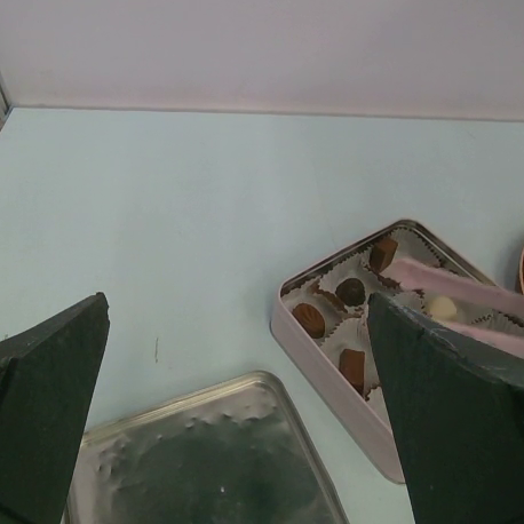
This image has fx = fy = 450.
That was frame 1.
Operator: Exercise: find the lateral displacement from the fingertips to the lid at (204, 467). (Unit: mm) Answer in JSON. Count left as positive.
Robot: {"left_mm": 27}
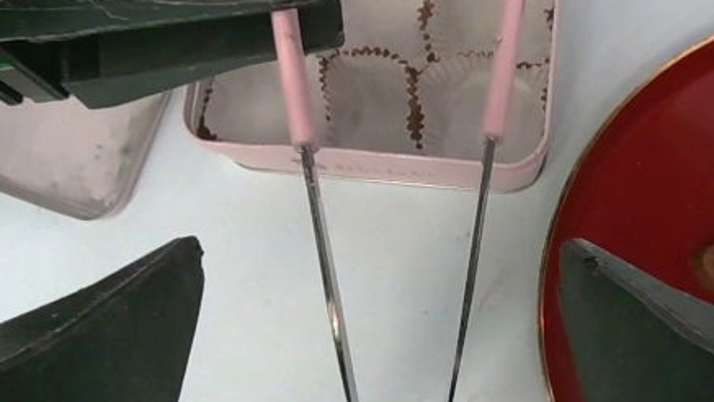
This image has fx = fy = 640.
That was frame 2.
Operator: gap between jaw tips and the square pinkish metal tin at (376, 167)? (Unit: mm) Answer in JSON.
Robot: {"answer_mm": 167}
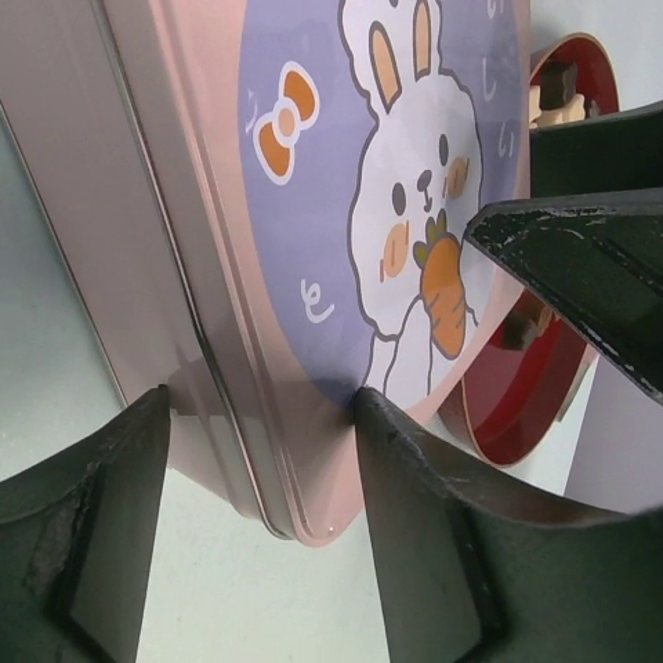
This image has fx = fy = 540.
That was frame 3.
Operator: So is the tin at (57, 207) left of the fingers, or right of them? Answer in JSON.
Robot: {"answer": "left"}
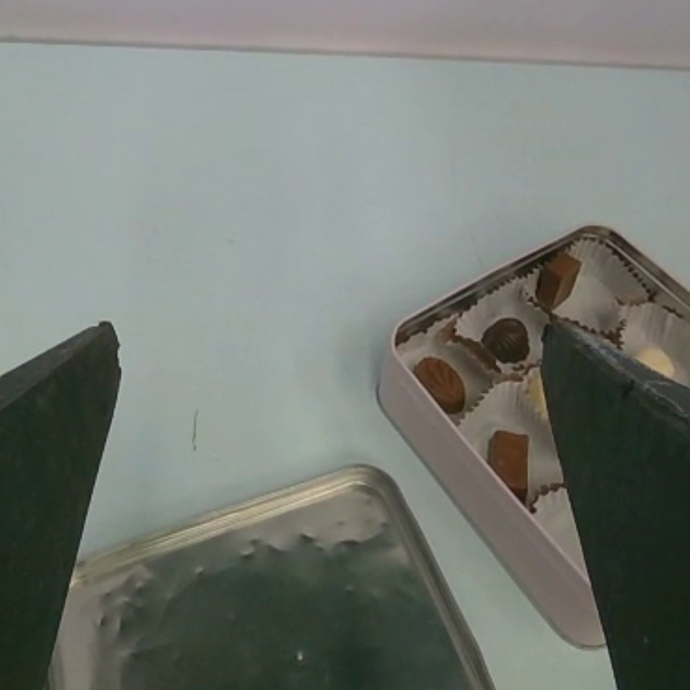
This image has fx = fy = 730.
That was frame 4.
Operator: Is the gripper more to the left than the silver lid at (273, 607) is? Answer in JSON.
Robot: {"answer": false}
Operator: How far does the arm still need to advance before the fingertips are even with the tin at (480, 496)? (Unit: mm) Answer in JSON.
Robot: {"answer_mm": 57}
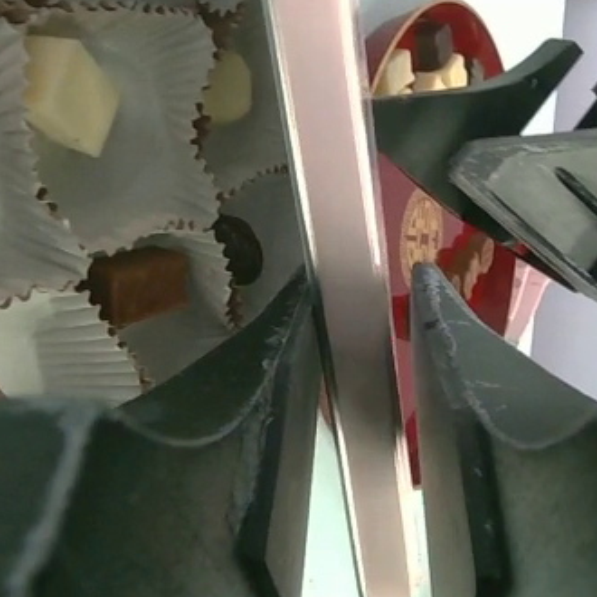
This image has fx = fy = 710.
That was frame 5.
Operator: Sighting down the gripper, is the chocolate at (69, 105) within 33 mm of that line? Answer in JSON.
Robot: {"answer": false}
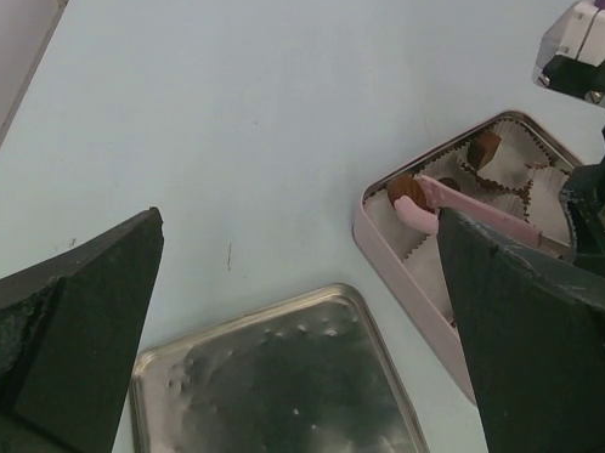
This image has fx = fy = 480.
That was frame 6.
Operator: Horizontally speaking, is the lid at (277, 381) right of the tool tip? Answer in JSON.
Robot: {"answer": false}
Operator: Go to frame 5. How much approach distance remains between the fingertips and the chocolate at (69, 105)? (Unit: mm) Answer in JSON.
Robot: {"answer_mm": 52}
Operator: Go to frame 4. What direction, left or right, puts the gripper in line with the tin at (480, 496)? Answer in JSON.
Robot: {"answer": "right"}
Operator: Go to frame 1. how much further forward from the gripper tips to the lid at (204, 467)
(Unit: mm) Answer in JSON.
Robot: {"answer_mm": 9}
